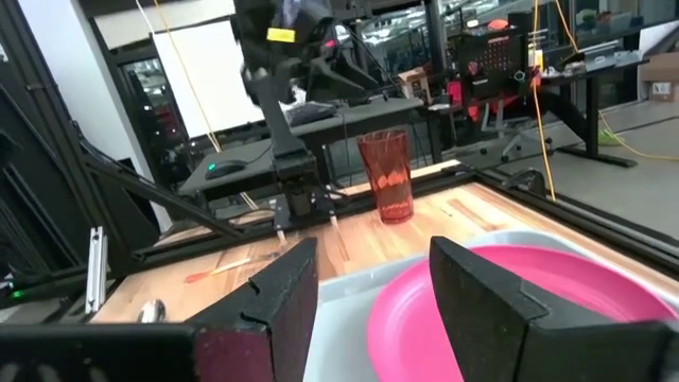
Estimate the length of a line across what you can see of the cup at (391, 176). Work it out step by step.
Physical size ≈ 7.2 cm
Edges: (369, 181), (410, 173)
Apparent size = √((410 − 369)² + (181 − 173)²) = 42 px
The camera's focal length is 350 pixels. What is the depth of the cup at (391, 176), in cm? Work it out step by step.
Depth = focal length × physical size ÷ apparent size = 350 × 7.2 ÷ 42 = 60.0 cm
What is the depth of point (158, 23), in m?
2.772
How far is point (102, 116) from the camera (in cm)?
284.4
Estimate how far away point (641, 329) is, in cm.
4.0
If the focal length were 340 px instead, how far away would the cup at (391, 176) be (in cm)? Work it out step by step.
Depth = focal length × physical size ÷ apparent size = 340 × 7.2 ÷ 42 = 58.3 cm
